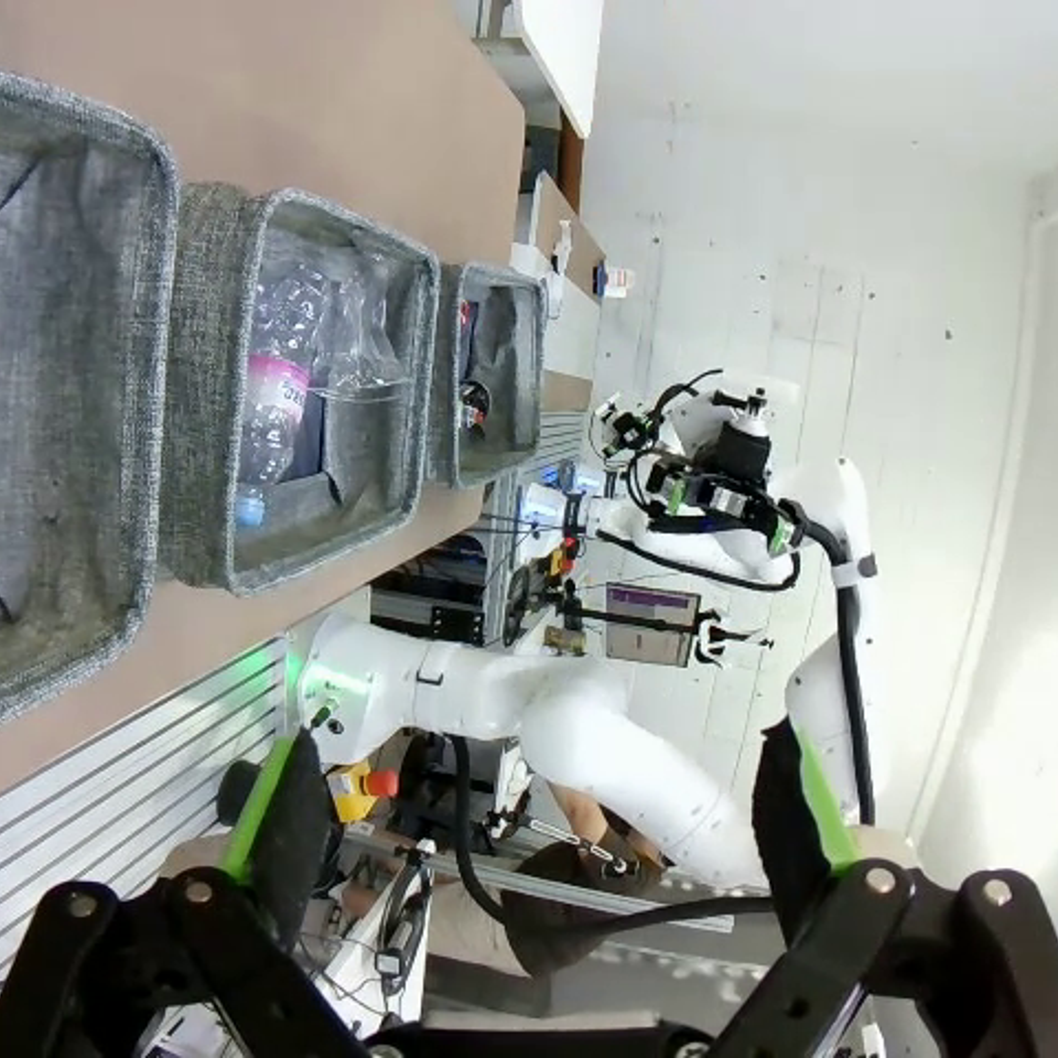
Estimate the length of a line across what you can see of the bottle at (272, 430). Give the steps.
Actual span ≈ 16.7 cm
Endpoints: (259, 525), (295, 267)
Apparent span = √((295 − 259)² + (525 − 267)²) = 260 px
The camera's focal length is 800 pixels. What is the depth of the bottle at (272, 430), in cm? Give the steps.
Distance from the camera = focal length × actual span ÷ apparent span = 800 × 16.7 ÷ 260 = 51.4 cm
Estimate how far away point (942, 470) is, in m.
3.219
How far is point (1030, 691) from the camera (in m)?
2.575
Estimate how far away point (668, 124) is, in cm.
331.6
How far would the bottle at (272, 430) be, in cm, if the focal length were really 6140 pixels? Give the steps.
Distance from the camera = focal length × actual span ÷ apparent span = 6140 × 16.7 ÷ 260 = 394.4 cm
